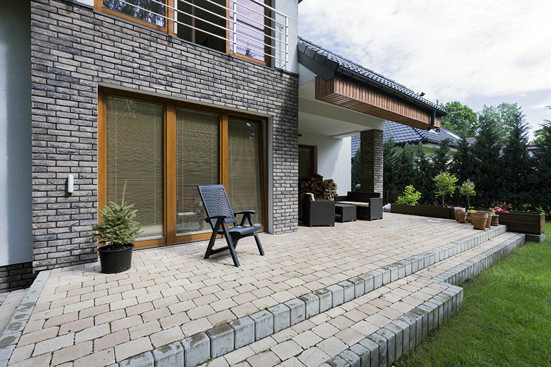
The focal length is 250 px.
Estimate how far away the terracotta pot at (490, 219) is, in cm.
571.1
